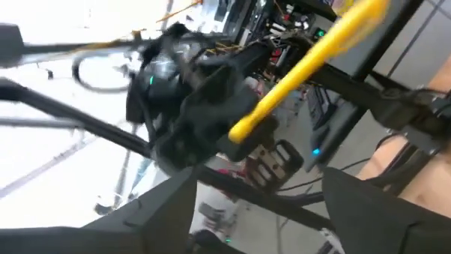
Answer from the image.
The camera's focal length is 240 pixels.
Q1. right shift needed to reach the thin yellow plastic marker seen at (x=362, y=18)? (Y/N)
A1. Y

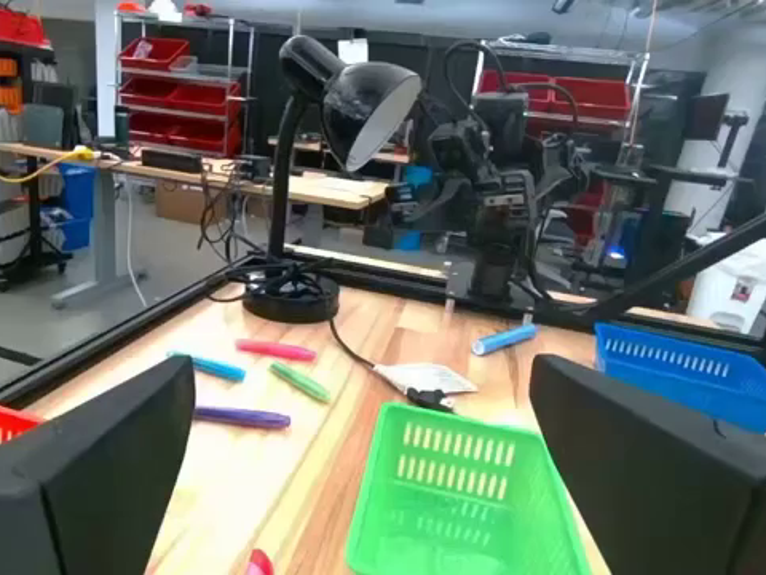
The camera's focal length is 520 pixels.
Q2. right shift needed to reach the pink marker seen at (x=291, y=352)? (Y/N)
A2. N

